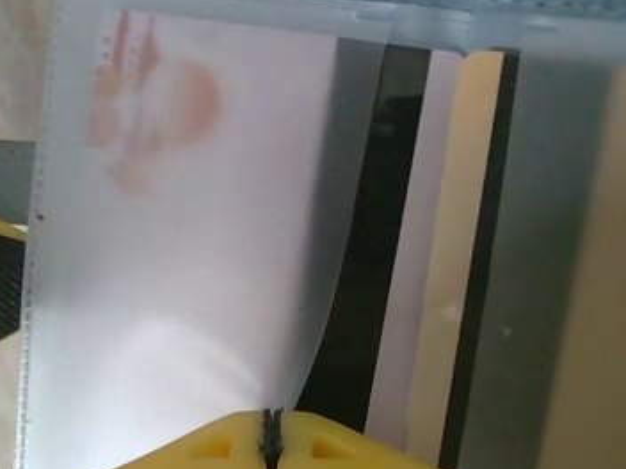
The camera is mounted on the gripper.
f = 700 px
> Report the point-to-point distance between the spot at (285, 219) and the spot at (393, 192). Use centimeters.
1.6
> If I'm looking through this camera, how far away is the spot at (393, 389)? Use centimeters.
9.5
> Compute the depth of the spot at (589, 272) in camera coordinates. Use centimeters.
8.4
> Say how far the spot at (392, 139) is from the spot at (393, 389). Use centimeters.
3.3
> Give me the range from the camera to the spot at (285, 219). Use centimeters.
9.8
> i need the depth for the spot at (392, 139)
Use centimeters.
9.2
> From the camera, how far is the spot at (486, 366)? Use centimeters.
9.0
